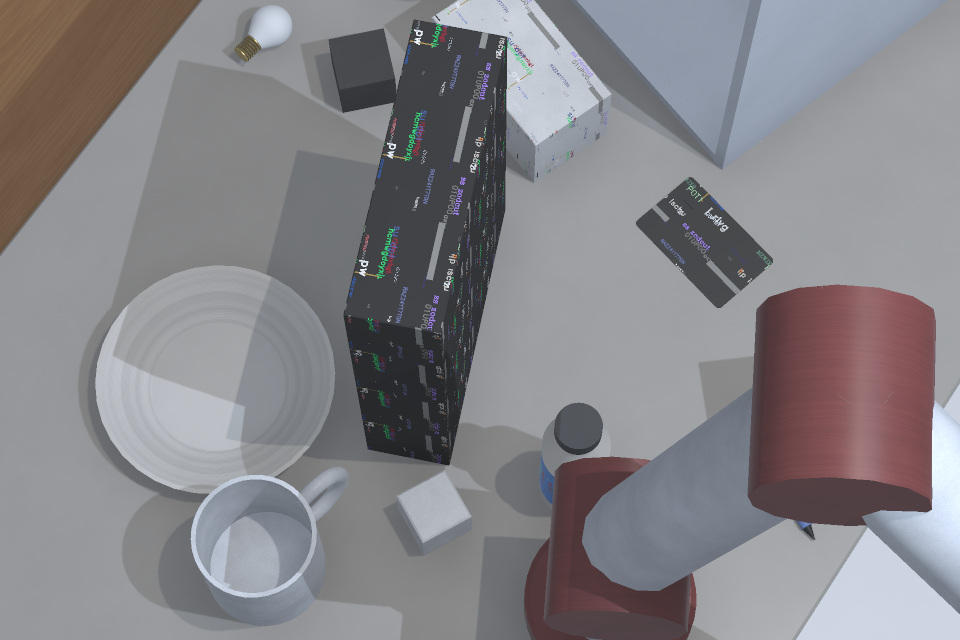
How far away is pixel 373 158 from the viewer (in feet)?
5.517

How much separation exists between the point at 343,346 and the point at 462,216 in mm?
292

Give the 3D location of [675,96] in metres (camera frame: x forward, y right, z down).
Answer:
(1.686, 0.139, -0.158)

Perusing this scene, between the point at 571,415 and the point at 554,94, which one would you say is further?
the point at 554,94

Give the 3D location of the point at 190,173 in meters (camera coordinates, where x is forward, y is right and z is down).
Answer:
(1.679, -0.204, -0.103)

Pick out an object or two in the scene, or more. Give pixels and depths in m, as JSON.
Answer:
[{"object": "box", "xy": [538, 83], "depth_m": 1.626}, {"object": "block", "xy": [434, 512], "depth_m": 1.560}]

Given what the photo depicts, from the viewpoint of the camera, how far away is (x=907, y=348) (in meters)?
1.094

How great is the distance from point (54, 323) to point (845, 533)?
559mm

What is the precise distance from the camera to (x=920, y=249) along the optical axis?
5.436 ft

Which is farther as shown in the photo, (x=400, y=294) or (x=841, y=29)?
(x=841, y=29)

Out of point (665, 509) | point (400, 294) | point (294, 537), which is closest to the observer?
point (665, 509)

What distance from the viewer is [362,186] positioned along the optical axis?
167.5 cm

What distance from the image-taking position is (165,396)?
1621 millimetres

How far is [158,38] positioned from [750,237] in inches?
27.60

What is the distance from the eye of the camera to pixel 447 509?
156.0cm

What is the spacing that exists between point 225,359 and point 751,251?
37.2cm

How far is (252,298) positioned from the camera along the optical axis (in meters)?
1.633

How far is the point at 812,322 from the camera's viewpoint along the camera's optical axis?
1097mm
